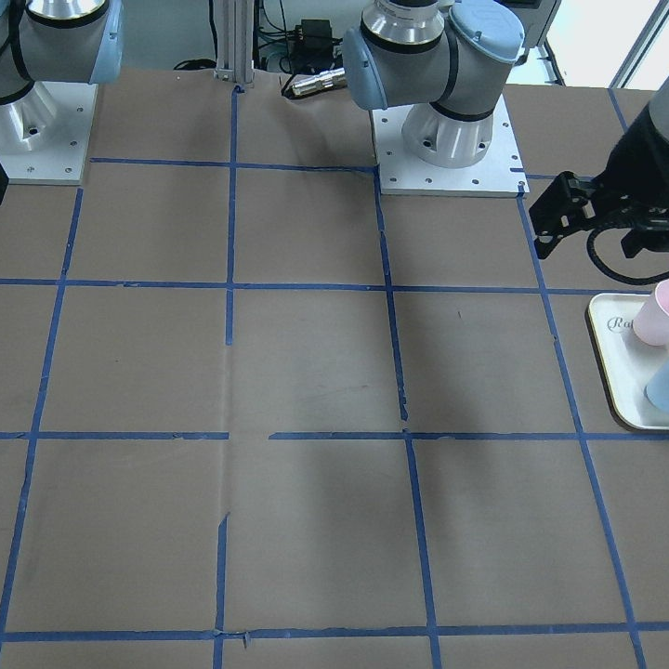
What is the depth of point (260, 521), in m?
0.800
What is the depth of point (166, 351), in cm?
91.0
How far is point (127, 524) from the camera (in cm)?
79.3
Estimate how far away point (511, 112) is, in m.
1.186
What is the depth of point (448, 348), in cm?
93.9
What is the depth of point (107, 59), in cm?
92.4
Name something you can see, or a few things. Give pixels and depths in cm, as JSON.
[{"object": "silver metal cylinder", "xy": [328, 79], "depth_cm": 117.5}, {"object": "cream plastic tray", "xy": [623, 363], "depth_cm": 93.6}, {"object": "aluminium frame post", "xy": [233, 19], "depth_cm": 108.9}, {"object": "black power adapter", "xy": [312, 43], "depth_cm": 222.4}]
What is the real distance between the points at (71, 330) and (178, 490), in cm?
28.5
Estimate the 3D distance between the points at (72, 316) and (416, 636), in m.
0.621
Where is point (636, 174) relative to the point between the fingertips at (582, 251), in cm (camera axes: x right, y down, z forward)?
-2.1, -4.2, -13.5
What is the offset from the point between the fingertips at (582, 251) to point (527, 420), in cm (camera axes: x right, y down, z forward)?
3.7, 19.8, 24.0
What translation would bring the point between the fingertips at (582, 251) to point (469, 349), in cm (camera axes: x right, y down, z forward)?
-2.5, 10.2, 29.5
